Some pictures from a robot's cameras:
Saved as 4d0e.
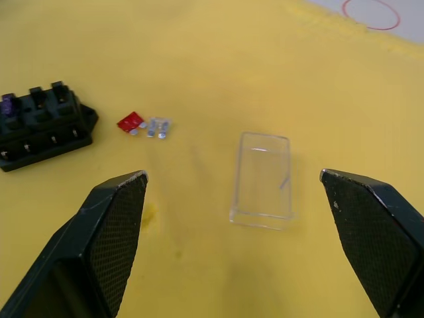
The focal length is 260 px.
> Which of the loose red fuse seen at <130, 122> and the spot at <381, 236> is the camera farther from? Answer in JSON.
{"estimate": "loose red fuse seen at <130, 122>"}
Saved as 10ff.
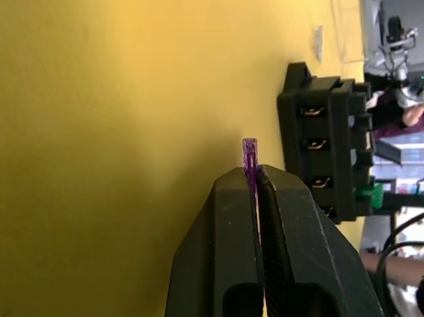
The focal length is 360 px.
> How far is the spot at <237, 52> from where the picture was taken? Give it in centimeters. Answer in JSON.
{"estimate_cm": 12.0}
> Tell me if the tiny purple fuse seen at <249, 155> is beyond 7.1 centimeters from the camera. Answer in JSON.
{"estimate": true}
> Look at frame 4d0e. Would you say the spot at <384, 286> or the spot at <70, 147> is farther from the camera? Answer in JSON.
{"estimate": "spot at <70, 147>"}
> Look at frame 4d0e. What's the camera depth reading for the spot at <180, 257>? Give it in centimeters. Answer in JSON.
{"estimate_cm": 15.6}
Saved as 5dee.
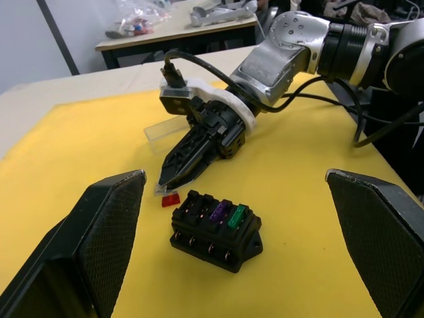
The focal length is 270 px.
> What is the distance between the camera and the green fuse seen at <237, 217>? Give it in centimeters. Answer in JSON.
{"estimate_cm": 19.6}
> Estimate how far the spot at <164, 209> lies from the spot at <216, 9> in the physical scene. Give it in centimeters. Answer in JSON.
{"estimate_cm": 110.6}
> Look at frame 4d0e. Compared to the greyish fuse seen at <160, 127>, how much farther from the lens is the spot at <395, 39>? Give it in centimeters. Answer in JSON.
{"estimate_cm": 12.0}
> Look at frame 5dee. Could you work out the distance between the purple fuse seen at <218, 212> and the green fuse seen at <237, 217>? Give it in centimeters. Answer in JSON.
{"estimate_cm": 1.7}
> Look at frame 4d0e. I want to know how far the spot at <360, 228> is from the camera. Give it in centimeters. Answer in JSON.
{"estimate_cm": 7.7}
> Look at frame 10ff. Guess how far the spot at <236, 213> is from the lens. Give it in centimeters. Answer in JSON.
{"estimate_cm": 7.1}
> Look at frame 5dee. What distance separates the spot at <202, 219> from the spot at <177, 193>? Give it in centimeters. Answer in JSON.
{"estimate_cm": 6.8}
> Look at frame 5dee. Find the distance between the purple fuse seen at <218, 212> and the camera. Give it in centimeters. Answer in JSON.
{"estimate_cm": 20.6}
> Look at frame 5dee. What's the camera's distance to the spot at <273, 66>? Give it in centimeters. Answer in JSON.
{"estimate_cm": 28.5}
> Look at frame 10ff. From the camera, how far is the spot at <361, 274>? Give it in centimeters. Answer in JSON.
{"estimate_cm": 6.2}
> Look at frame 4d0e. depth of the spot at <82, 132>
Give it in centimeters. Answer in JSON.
{"estimate_cm": 19.3}
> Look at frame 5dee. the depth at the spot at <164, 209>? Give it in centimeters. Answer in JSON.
{"estimate_cm": 26.4}
